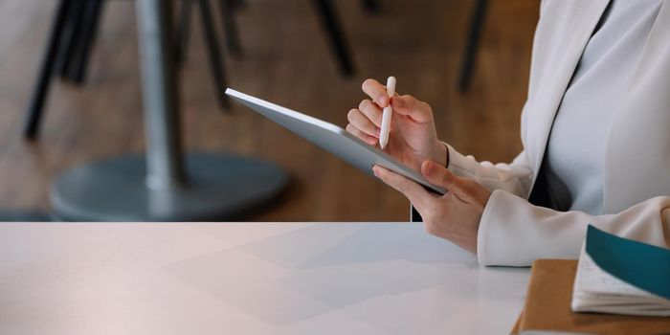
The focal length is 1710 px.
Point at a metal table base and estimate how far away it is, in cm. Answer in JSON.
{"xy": [181, 203], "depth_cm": 365.4}
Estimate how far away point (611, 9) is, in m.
2.004
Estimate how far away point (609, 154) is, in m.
1.921
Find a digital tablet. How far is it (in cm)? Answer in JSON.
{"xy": [331, 140], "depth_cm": 177.3}
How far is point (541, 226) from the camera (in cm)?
184.3
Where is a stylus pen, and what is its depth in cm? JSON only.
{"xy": [387, 113], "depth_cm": 193.2}
